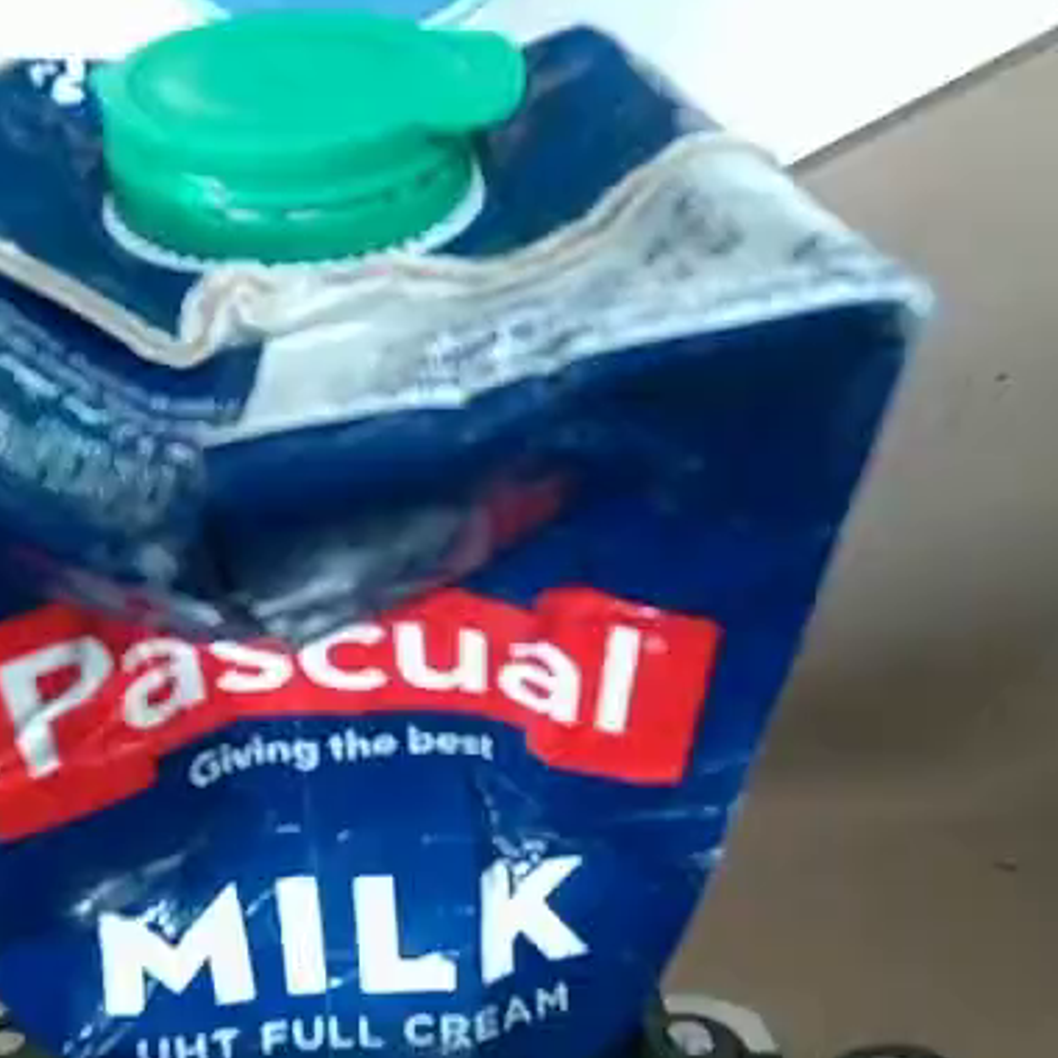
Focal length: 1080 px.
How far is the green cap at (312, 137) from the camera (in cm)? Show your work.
Actual size: about 3.0 cm
Opposite edges: (101, 137), (480, 137)
Size in pixels = 480 - 101 = 379 px
Depth = focal length * actual size / size in pixels = 1080 * 3.0 / 379 = 8.5 cm
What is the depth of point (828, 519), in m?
0.071
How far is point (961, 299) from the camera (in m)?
0.301
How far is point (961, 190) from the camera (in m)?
0.284
